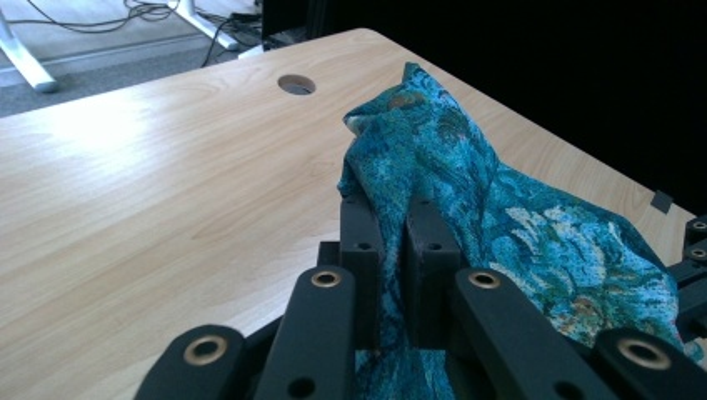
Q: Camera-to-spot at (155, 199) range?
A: 29.7 centimeters
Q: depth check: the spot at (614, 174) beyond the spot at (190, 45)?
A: no
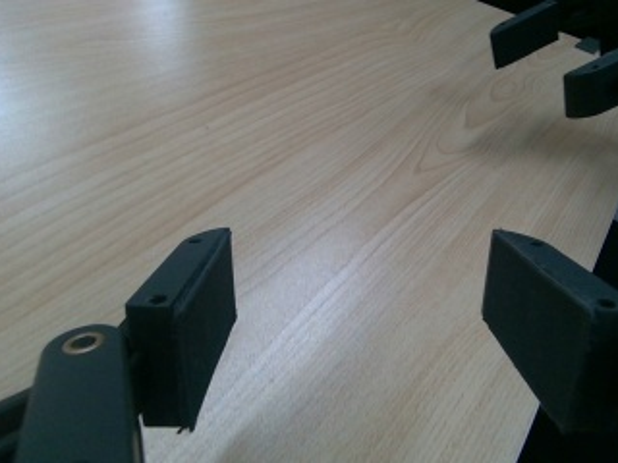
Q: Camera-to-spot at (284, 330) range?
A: 15.6 centimeters
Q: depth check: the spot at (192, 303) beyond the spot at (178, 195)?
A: no
